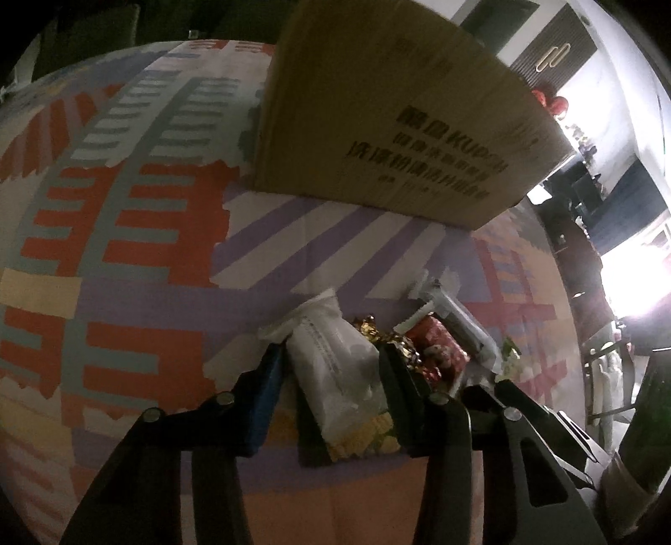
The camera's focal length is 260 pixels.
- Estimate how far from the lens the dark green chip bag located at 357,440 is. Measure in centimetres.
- 11.6 cm
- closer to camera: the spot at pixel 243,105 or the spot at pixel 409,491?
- the spot at pixel 409,491
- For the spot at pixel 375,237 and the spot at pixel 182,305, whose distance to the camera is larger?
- the spot at pixel 375,237
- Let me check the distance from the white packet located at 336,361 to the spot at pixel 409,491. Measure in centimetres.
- 11.1 cm
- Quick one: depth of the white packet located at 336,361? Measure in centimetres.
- 10.7 cm
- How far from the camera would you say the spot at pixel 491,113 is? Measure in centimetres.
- 10.6 cm
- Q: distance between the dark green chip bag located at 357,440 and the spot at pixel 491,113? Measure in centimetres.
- 20.1 cm
